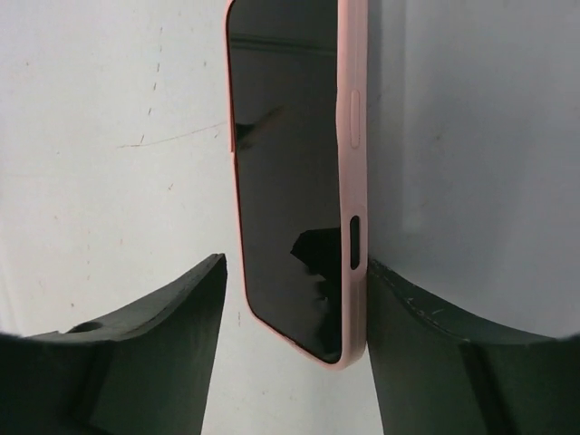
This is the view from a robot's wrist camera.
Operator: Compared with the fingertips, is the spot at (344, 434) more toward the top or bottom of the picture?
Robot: bottom
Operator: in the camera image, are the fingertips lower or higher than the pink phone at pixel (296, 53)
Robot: lower
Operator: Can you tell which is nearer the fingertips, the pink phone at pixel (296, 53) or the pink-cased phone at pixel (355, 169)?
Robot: the pink-cased phone
